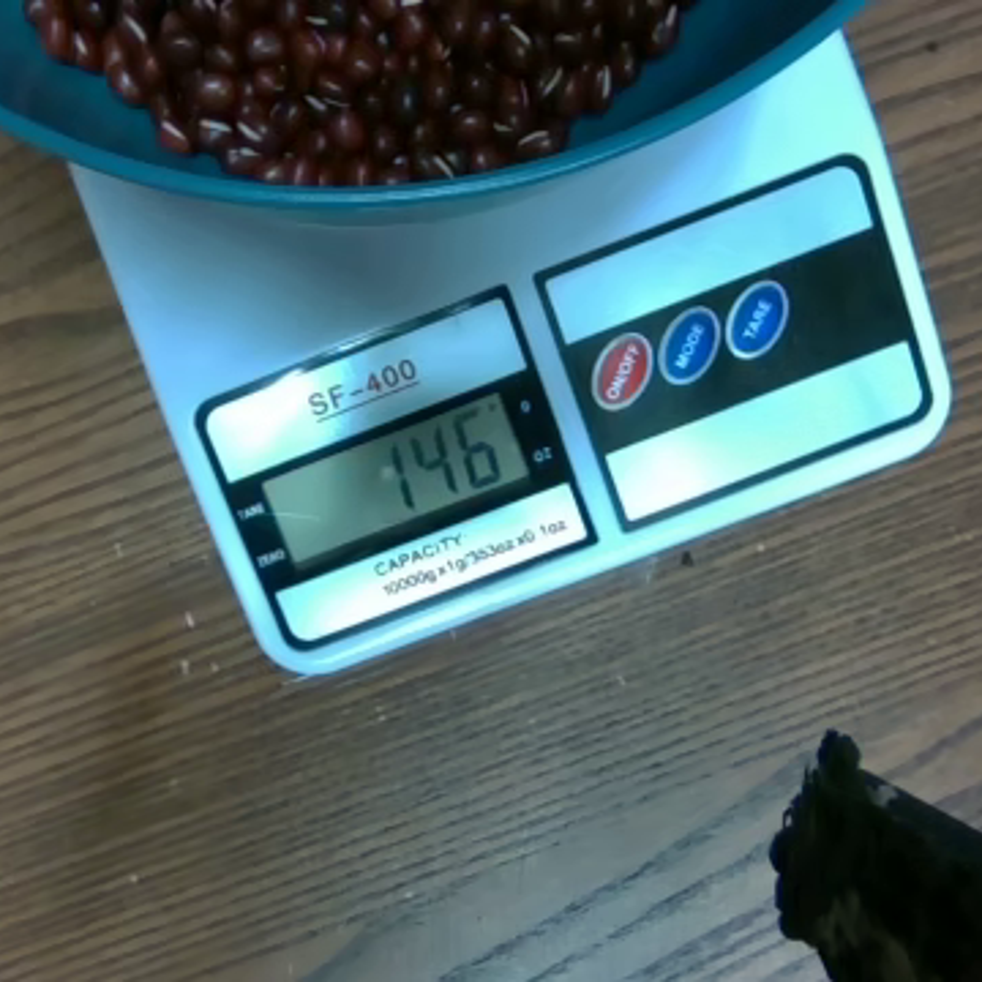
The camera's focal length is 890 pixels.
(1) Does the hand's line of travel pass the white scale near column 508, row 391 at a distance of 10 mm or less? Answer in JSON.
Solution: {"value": false}
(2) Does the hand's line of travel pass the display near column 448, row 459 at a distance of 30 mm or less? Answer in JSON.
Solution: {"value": true}
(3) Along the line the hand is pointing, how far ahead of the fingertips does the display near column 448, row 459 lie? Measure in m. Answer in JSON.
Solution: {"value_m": 0.095}
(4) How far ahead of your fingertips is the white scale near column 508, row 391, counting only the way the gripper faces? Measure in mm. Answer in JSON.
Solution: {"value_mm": 99}
